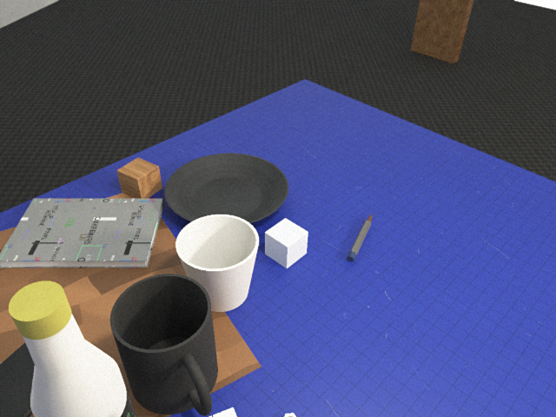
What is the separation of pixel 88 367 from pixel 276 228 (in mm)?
339

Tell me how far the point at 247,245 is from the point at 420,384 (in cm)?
24.0

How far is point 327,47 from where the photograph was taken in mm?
3306

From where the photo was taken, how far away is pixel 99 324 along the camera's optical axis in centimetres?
54.6

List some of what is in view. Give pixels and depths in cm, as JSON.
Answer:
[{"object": "plate", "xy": [227, 188], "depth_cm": 74.5}, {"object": "cube", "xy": [140, 179], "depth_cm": 69.6}]

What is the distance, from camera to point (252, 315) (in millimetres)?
560

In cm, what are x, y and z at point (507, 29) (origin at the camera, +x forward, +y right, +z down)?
(366.0, 174.7, -136.4)

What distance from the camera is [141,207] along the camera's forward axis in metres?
0.691

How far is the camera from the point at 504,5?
4125 millimetres

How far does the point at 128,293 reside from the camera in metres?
0.454

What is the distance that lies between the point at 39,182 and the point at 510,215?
6.264 feet

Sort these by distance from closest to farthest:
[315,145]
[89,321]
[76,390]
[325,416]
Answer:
[76,390]
[325,416]
[89,321]
[315,145]

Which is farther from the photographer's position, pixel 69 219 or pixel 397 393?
pixel 69 219

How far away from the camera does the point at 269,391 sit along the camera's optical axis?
487 millimetres

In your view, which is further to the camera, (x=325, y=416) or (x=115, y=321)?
(x=325, y=416)

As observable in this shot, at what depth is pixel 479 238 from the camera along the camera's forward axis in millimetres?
671

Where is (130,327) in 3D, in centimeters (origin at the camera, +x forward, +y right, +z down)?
(47.5, -14.5, 11.8)

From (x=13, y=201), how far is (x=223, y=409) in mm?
1804
